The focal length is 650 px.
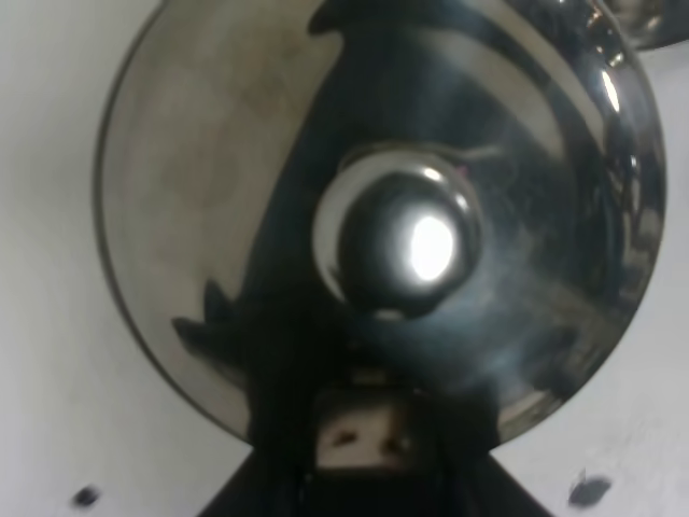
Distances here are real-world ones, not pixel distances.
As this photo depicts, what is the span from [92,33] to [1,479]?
0.519 ft

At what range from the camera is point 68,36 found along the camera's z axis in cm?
22.1

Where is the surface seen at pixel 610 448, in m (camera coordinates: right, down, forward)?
(0.074, 0.053, 0.187)

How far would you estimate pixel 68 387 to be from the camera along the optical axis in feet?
0.743

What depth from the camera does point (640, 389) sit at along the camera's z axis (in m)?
0.185

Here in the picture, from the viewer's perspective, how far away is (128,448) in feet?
0.722

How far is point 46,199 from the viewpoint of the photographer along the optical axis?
22.5cm

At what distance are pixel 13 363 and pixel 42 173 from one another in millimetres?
68

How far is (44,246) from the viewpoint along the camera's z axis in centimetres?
22.6

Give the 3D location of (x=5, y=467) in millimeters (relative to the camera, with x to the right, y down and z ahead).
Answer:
(-122, 73, 233)

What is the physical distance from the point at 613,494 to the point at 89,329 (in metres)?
0.172

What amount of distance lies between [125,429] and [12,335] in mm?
55

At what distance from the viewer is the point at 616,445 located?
18.6 cm

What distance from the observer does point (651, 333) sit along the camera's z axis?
0.184m

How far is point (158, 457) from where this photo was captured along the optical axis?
0.217m

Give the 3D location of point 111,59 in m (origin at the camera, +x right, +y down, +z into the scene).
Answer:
(-0.079, -0.067, 0.218)

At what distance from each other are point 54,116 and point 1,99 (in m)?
0.021
